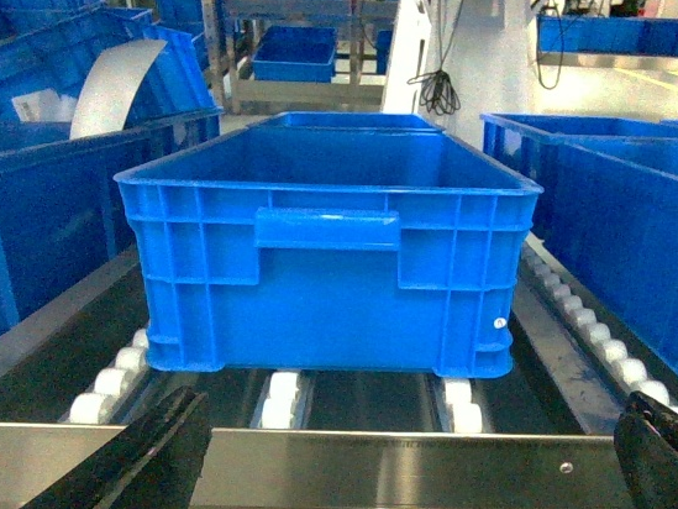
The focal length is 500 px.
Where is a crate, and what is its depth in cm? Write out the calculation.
Pixel: (297, 255)
Endpoints: (140, 247), (517, 254)
Size in the image = sqrt((517 - 140)**2 + (254 - 247)**2) = 377 px
Actual size ~ 29.1 cm
Depth = focal length * actual size / size in the image = 500 * 29.1 / 377 = 38.6 cm
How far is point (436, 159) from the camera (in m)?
0.767
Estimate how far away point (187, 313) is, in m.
0.402
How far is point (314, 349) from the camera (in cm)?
41.8
